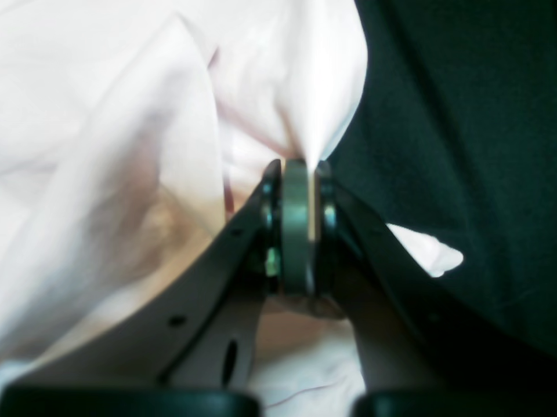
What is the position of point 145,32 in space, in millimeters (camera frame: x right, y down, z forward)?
(-58, -78, 146)

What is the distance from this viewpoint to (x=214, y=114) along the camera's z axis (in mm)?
130

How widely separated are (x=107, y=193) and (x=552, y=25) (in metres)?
0.241

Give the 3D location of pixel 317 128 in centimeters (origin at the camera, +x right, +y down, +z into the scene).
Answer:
(1.4, -2.9, 11.5)

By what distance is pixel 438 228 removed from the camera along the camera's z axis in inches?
6.21

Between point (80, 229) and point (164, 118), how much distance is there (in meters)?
0.052

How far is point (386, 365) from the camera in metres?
0.065

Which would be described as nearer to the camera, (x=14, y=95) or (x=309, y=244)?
(x=309, y=244)

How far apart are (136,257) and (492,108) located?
189mm

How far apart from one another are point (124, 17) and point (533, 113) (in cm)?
21.1

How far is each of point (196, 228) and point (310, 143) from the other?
5.9 centimetres

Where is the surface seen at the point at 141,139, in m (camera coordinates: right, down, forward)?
(-0.053, -0.027, 0.129)

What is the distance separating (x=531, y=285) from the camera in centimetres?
16.3

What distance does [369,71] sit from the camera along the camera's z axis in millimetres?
155

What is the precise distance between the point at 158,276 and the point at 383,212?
0.107m

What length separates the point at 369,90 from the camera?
15.5cm

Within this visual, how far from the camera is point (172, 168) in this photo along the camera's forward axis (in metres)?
0.133

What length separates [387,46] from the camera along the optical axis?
15.6 cm

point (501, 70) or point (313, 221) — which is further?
point (501, 70)

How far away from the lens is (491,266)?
0.527 ft

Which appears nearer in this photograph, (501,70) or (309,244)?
(309,244)
